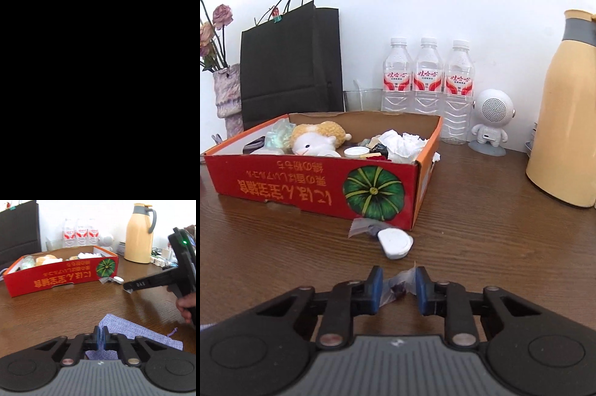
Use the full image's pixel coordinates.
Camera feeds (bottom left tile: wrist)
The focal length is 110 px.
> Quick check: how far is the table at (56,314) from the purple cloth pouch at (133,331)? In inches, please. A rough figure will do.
6 inches
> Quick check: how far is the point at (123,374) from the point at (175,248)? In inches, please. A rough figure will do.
7 inches
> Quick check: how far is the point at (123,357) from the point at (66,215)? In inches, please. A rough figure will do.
24 inches
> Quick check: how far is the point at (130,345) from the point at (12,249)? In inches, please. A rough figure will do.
21 inches
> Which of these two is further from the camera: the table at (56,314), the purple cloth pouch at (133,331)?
the table
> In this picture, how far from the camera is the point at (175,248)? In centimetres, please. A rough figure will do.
13 centimetres
